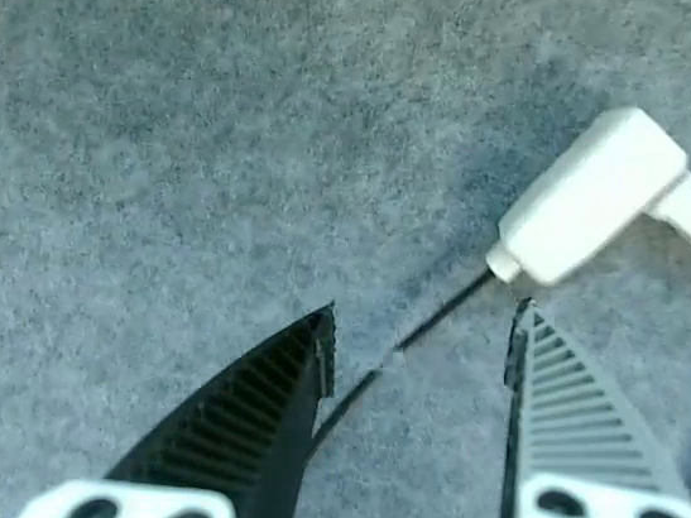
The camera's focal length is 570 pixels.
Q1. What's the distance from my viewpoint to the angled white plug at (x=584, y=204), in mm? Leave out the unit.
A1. 151

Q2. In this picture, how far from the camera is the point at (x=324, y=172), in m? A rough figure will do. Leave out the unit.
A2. 0.21

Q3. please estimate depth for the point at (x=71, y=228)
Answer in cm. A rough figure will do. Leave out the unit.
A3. 24

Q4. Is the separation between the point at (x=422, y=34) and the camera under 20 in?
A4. Yes

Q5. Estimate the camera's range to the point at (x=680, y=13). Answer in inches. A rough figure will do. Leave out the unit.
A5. 7

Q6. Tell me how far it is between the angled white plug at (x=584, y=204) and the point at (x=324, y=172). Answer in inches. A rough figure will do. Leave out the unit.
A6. 4

